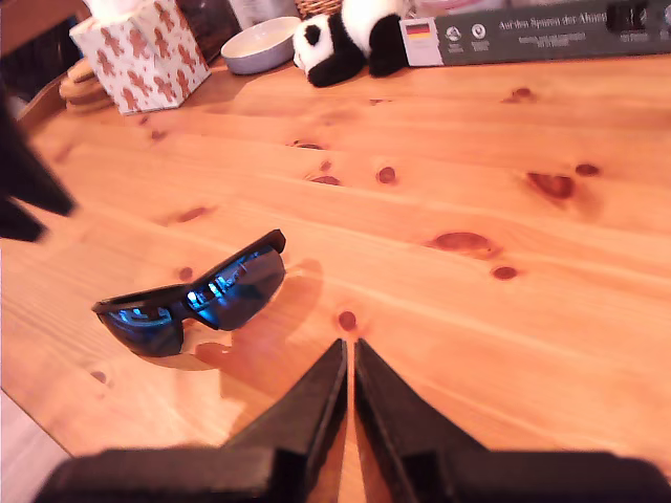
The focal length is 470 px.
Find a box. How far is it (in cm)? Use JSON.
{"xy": [145, 58], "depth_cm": 63.0}
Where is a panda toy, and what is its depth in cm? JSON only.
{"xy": [333, 44], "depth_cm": 56.9}
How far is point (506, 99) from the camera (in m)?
0.43
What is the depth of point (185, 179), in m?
0.51
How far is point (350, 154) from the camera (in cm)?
44.8
